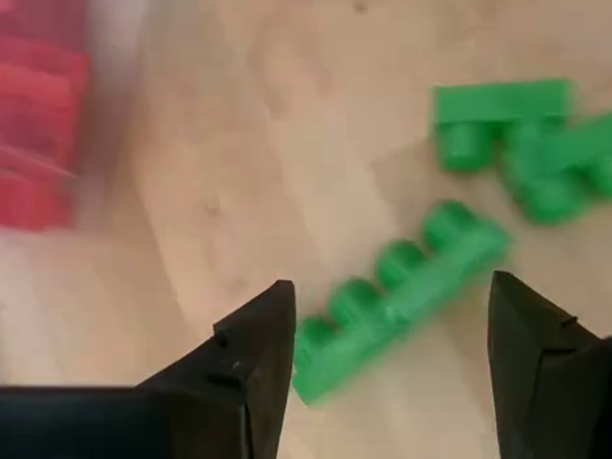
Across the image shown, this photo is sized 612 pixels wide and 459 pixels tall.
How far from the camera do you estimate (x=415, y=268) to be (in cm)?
21.6

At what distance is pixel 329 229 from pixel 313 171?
0.04 meters

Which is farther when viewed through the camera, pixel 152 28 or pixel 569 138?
pixel 152 28

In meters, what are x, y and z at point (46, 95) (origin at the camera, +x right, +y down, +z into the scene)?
(-0.162, -0.084, 0.269)

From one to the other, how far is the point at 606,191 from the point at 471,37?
0.12m

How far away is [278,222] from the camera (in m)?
0.27

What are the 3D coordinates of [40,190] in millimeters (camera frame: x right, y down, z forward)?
(-166, -25, 268)

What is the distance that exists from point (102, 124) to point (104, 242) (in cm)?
8.6

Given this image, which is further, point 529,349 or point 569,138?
point 569,138

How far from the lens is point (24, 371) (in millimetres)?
302

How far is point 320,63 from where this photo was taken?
272 mm

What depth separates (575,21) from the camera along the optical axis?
0.23m

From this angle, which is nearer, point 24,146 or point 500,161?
point 500,161

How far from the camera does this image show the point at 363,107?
26.2 cm

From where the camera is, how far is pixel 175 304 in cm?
28.0

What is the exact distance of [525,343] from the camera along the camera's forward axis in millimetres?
72

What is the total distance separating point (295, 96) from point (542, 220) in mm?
163
